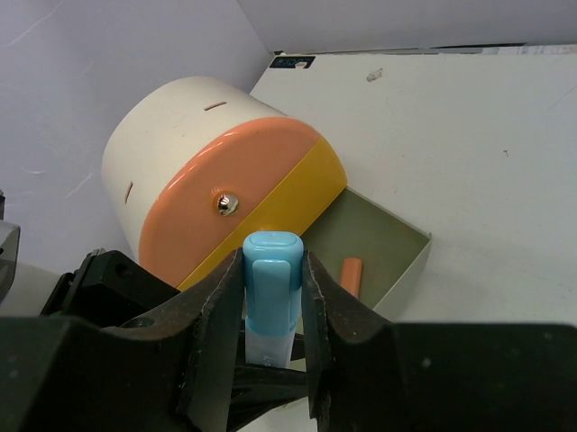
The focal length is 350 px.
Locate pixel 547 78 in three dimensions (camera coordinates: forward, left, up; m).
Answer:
(0.460, -0.341, 0.188)

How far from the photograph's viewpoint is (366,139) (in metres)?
0.55

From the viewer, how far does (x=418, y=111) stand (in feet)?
1.73

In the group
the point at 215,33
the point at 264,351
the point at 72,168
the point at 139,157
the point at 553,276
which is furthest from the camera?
the point at 215,33

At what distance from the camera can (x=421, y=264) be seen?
349 millimetres

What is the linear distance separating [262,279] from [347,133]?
47.5 cm

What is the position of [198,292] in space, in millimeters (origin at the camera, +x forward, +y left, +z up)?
(98, 25, -20)

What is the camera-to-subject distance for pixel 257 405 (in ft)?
0.62

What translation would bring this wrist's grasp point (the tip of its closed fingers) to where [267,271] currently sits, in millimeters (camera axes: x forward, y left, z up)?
(-15, 2, -2)

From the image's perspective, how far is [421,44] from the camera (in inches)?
23.75

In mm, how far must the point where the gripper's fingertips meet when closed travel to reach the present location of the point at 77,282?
90

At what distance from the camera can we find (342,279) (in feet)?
1.35

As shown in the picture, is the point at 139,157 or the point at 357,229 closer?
the point at 139,157

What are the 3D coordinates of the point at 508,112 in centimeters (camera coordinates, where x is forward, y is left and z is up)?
(46.2, -29.0, 14.3)

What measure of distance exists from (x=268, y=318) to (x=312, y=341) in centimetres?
7.3

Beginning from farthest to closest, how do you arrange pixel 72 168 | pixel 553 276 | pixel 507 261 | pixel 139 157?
pixel 72 168 > pixel 507 261 > pixel 553 276 > pixel 139 157

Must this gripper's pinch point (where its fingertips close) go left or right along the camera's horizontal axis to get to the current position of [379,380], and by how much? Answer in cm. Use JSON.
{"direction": "right", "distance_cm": 1.6}

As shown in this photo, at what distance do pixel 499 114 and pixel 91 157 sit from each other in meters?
0.62

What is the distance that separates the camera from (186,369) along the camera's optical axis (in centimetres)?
5.9

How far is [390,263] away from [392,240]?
27 millimetres

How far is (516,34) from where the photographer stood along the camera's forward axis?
515mm

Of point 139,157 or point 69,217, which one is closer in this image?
point 139,157

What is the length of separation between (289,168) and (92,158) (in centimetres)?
41.8

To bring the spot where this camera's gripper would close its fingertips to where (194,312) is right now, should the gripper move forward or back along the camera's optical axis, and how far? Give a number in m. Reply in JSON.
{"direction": "back", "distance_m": 0.066}

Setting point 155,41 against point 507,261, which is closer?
point 507,261

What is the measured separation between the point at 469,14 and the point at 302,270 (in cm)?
57.0

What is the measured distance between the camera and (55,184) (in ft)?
1.82
